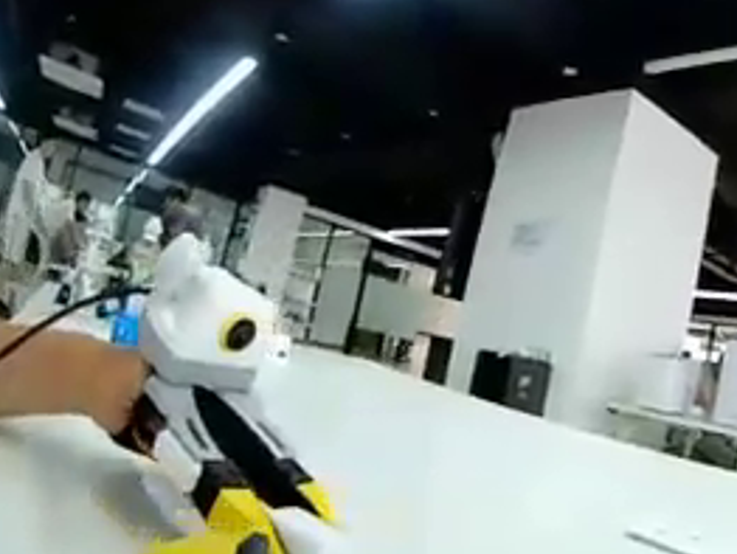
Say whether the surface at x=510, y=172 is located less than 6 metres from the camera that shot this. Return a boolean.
True
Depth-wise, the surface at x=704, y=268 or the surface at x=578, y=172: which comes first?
The surface at x=578, y=172 is nearer.
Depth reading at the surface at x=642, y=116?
Roughly 3.18 metres.
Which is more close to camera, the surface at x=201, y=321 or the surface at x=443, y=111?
The surface at x=201, y=321.
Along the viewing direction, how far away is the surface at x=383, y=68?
The camera is 4.27 metres from the surface at x=383, y=68.
